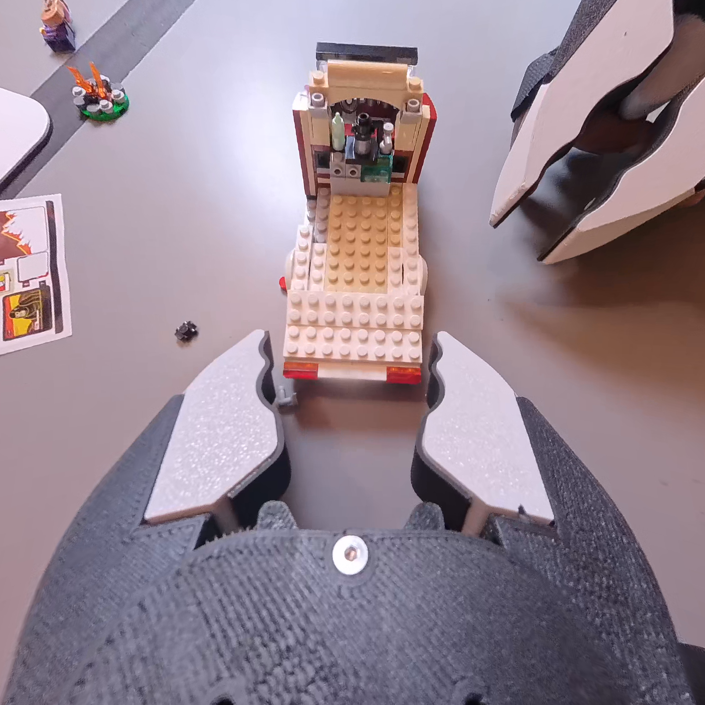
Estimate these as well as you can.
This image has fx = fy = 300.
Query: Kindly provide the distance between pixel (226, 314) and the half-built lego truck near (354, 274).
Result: 7.5 centimetres
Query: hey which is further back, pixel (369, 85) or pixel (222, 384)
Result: pixel (369, 85)
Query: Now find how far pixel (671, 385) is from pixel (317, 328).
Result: 19.3 centimetres
